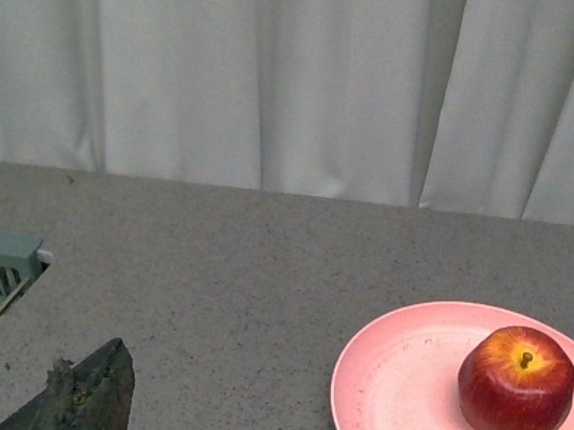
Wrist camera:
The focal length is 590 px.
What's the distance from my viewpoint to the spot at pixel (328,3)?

Roughly 626 millimeters from the viewpoint.

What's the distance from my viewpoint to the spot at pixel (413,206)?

Roughly 723 millimeters from the viewpoint.

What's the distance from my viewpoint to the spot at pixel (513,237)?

Roughly 671 millimeters from the viewpoint.

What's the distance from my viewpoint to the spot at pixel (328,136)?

Roughly 701 millimeters from the viewpoint.

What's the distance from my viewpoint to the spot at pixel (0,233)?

Roughly 644 millimeters from the viewpoint.

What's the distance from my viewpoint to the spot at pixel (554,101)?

Roughly 638 millimeters from the viewpoint.

